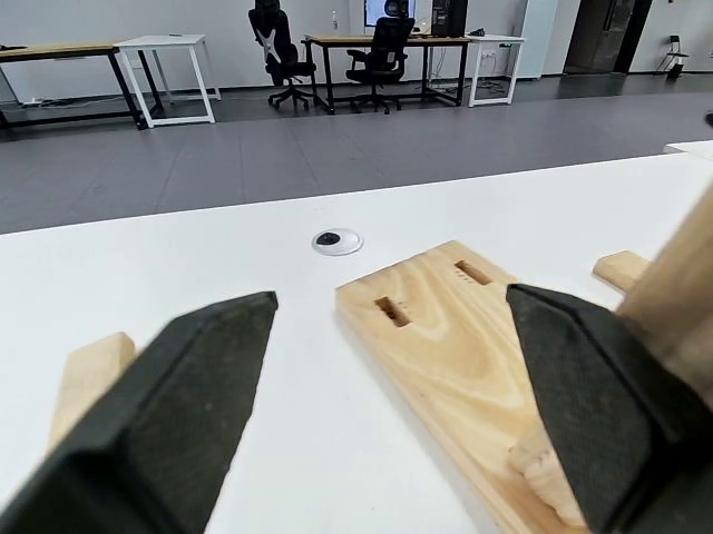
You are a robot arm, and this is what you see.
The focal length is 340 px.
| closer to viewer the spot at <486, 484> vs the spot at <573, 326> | The spot at <573, 326> |
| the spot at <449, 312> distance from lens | 275 mm |
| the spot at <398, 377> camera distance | 233 mm |
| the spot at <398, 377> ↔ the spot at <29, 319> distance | 352 mm |
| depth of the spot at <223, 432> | 71 mm |
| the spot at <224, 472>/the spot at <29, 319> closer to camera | The spot at <224, 472> |
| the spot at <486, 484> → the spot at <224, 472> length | 157 mm |
